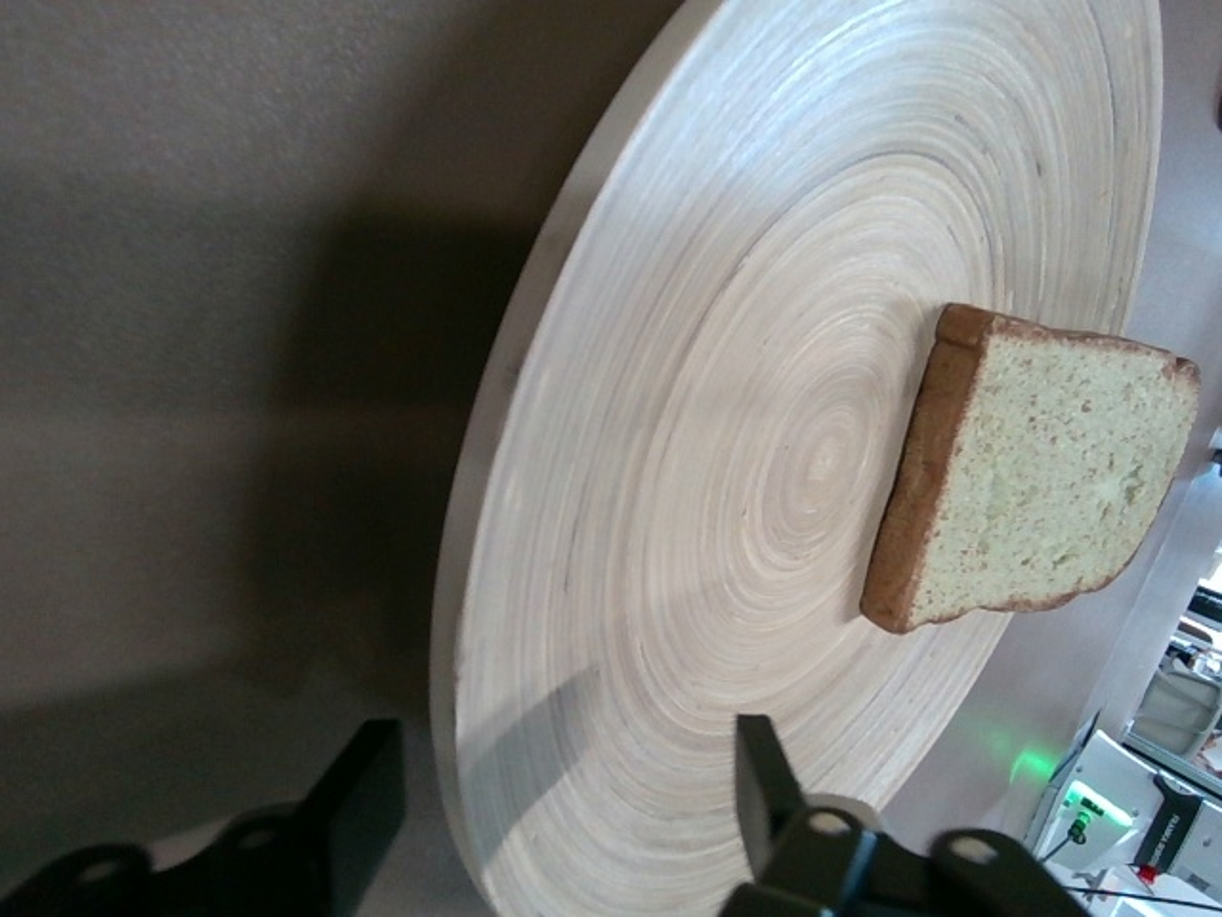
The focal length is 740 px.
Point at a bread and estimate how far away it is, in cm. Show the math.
Pixel: (1043, 488)
Endpoints: (997, 610), (1076, 333)
Size in the image = sqrt((1076 - 997)^2 + (610 - 333)^2) = 288 px
True size: about 10.7 cm
Distance = focal length * true size / size in the image = 740 * 10.7 / 288 = 27.5 cm
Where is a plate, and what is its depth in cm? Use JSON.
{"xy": [705, 476], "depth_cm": 18.7}
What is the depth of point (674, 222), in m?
0.129
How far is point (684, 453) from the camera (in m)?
0.177
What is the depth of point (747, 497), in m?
0.206
